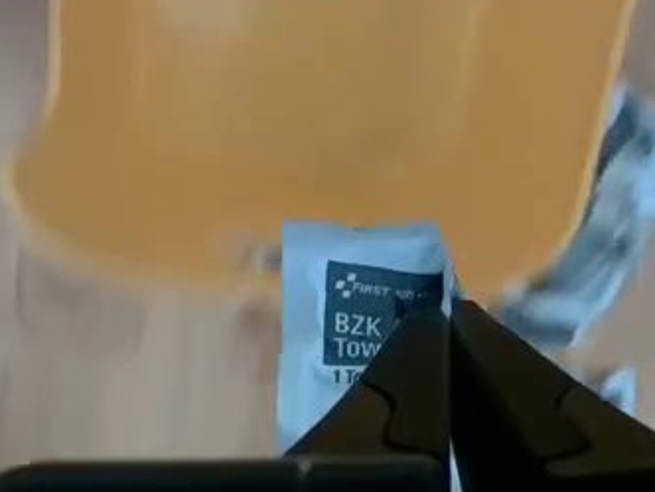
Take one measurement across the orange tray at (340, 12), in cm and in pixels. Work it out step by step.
Actual size ≈ 14.7 cm
Opposite edges: (52, 62), (614, 70)
Size in the image = sqrt((614 - 52)^2 + (70 - 62)^2) = 562 px
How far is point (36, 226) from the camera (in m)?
0.147
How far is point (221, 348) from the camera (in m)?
0.251
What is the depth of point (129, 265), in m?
0.154
